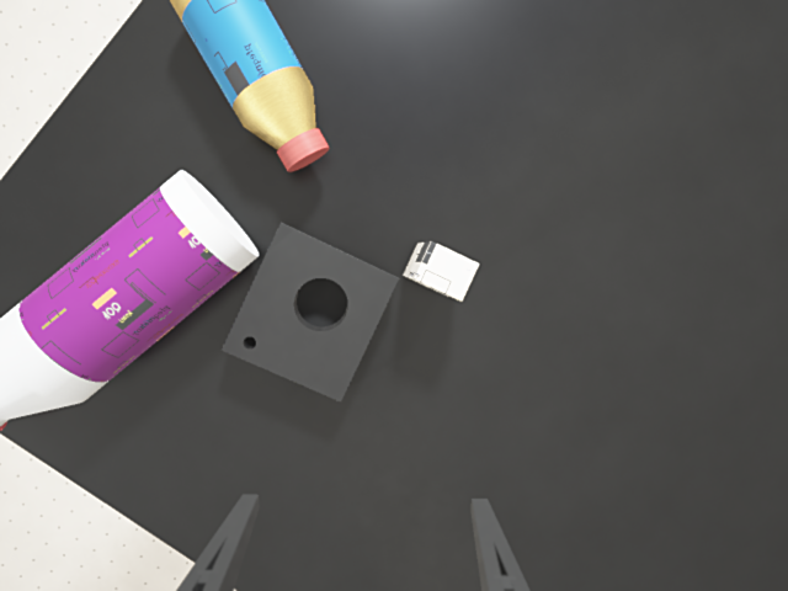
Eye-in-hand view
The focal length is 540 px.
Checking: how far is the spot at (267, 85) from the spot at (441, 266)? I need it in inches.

5.7in

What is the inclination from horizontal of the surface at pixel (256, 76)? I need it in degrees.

7°

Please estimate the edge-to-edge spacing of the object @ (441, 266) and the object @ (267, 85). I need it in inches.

3.3in

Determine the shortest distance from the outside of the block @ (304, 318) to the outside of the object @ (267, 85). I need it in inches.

1.3in

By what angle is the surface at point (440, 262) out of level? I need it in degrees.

0°

